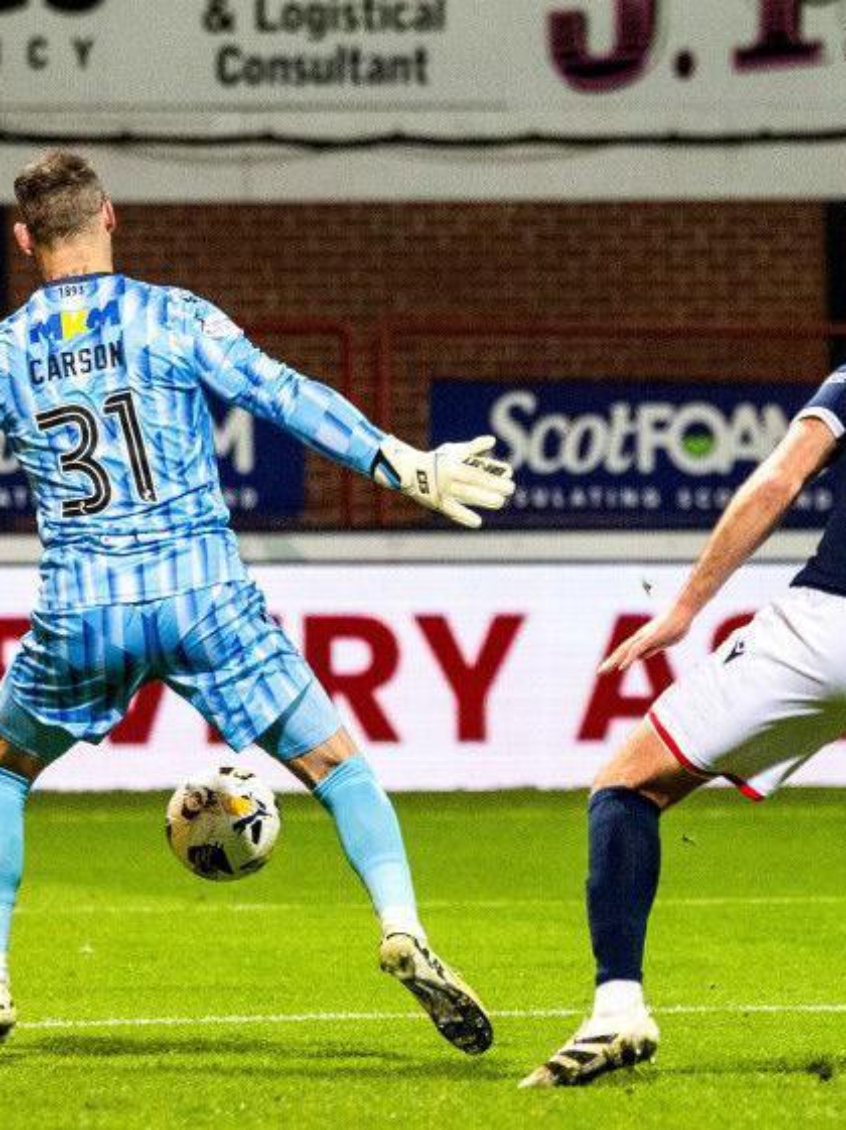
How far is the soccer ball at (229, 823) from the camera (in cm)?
1712.5
